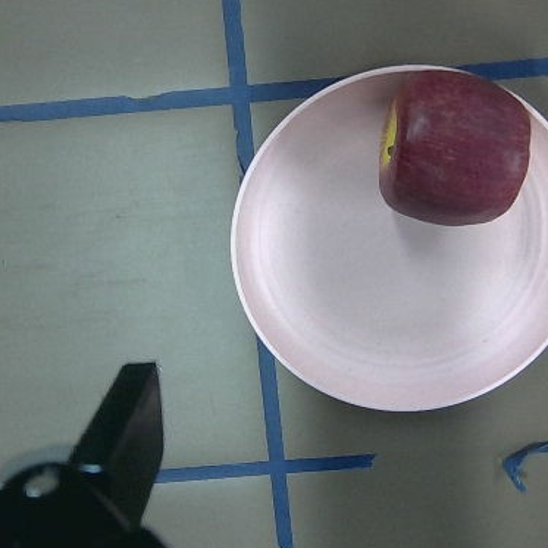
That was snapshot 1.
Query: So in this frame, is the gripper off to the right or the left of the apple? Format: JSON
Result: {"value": "left"}
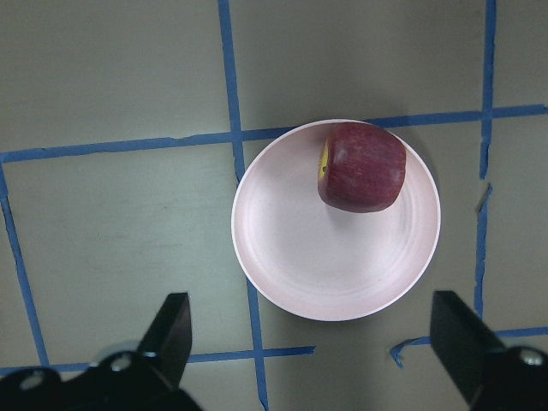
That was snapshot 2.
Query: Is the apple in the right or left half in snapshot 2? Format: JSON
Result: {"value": "right"}
